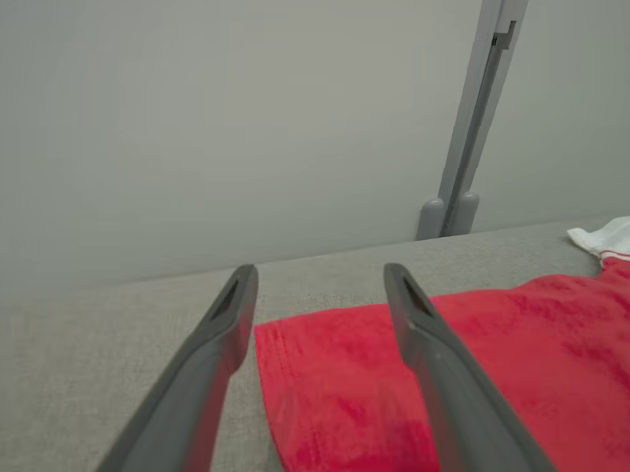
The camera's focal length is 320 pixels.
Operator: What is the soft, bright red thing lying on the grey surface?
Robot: A piece of red fabric
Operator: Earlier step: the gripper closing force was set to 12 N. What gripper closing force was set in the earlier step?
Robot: The gripper closing force was set to 12 N.
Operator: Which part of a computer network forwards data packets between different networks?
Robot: A router
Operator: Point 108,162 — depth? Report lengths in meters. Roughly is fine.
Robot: ~0.43 m
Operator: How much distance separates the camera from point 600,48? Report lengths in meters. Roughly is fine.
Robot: ~0.45 m
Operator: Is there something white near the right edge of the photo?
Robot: Yes, at the right edge
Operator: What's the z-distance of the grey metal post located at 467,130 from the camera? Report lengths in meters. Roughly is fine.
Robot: ~0.50 m
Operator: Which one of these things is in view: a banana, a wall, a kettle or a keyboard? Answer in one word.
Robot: Wall
